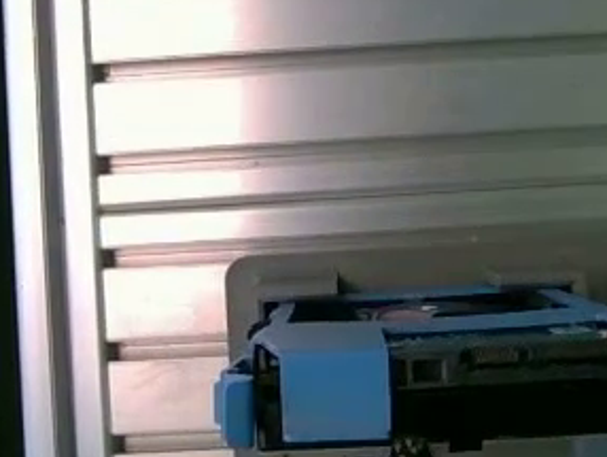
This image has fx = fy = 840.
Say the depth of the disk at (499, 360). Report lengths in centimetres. roughly 20.6 centimetres
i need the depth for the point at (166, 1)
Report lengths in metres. roughly 0.360 metres
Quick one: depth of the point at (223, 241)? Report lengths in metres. roughly 0.363 metres
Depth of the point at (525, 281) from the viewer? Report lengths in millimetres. roughly 320 millimetres
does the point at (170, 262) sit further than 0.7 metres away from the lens no
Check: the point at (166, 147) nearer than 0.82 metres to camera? yes
